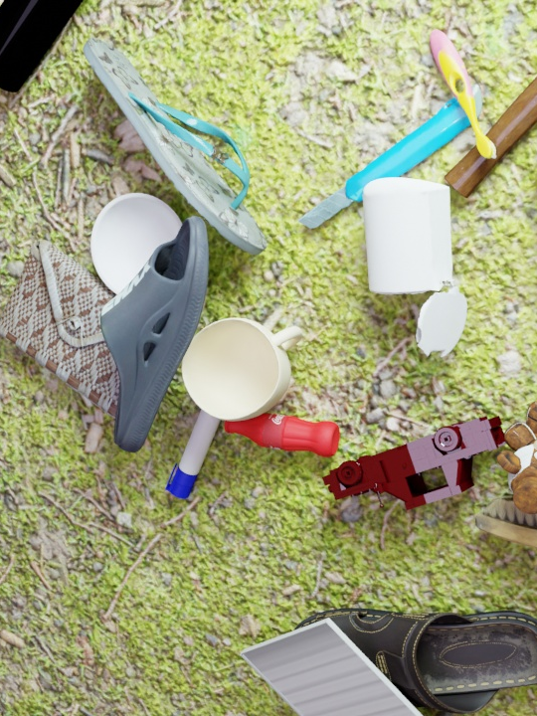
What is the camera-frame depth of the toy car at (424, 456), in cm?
87.0
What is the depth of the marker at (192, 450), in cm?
97.6
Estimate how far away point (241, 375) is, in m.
0.848
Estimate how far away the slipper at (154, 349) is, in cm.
88.0
